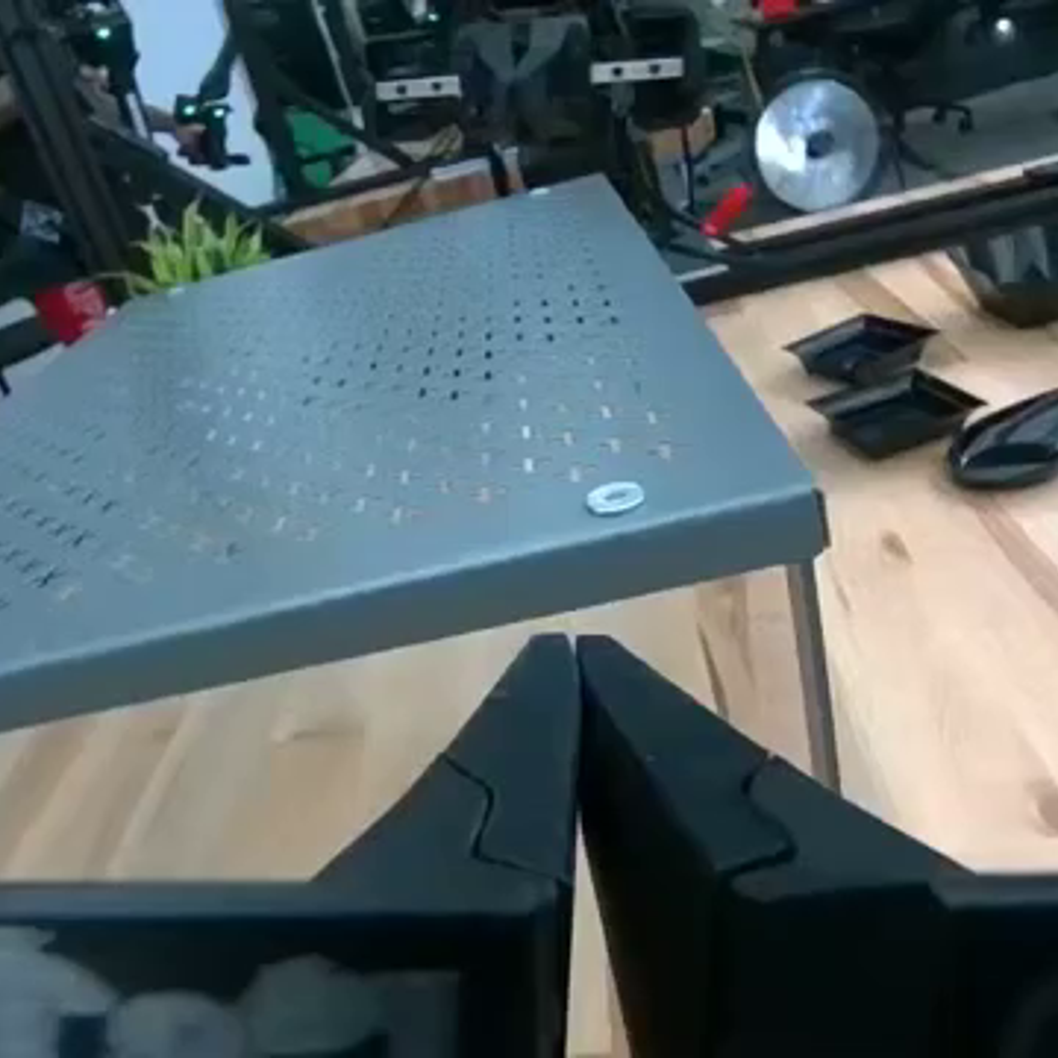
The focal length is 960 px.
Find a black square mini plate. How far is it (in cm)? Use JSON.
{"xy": [906, 409], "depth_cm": 45.7}
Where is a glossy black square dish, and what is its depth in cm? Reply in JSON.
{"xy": [1056, 268], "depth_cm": 53.7}
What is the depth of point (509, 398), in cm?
20.0
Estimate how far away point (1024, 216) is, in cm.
67.5
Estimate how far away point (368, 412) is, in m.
0.215
